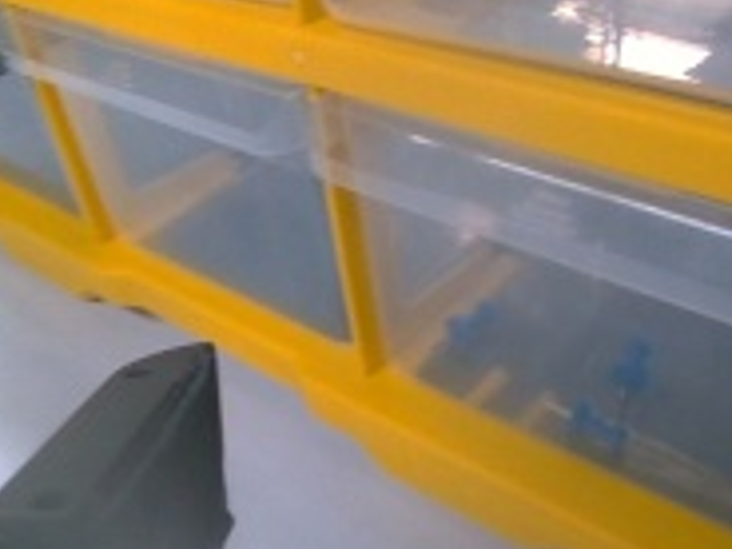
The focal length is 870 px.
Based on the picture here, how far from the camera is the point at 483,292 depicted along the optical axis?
0.191 meters

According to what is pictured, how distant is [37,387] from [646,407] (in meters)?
0.197

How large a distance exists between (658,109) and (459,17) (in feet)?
0.143

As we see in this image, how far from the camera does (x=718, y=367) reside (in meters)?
0.157

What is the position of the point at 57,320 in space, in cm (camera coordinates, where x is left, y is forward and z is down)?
(10.7, 31.2, 1.7)

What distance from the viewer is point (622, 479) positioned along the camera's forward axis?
190 millimetres

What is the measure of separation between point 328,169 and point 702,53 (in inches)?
3.10

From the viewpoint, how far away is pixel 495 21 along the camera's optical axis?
0.502 ft

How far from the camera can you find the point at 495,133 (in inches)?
5.99

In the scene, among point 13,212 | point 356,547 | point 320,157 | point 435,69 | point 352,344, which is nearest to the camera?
point 435,69

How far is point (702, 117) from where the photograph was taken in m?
0.127

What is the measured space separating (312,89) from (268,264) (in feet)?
0.258

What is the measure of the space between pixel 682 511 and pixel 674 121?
0.094 meters

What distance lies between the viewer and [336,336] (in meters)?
0.242

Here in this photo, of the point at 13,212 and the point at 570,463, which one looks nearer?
the point at 570,463

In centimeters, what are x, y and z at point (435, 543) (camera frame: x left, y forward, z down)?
(-1.8, 21.4, 6.8)

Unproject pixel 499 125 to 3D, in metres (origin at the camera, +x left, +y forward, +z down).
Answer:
(-0.023, 0.150, -0.026)

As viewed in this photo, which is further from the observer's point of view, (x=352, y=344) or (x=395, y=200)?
(x=352, y=344)

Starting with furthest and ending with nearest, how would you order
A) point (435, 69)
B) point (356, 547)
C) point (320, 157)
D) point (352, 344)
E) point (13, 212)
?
point (13, 212) > point (352, 344) > point (356, 547) > point (320, 157) > point (435, 69)

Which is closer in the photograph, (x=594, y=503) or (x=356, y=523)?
(x=594, y=503)

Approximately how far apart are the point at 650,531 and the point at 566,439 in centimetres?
2.9

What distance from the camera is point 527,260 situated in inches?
6.97

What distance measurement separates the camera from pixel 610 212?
0.143 metres
